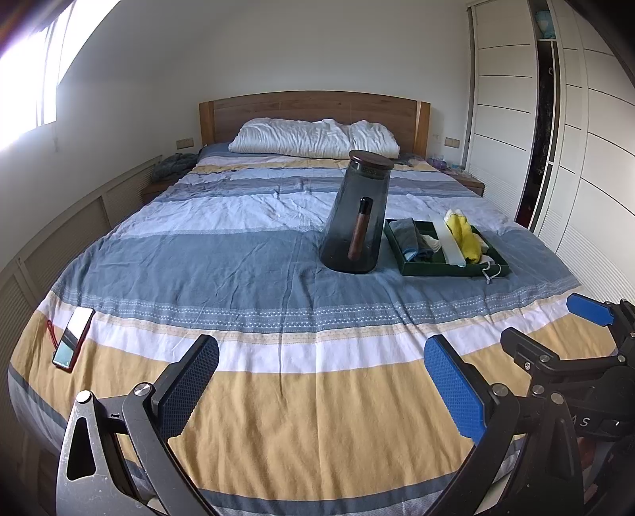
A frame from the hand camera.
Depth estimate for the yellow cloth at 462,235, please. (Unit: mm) 542
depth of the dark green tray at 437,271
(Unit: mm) 483
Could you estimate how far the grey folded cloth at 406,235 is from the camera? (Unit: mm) 533
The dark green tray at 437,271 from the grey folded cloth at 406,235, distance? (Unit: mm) 110
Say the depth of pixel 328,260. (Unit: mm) 506
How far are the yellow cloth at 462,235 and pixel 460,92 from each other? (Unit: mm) 1993
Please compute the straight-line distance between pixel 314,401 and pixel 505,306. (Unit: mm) 437
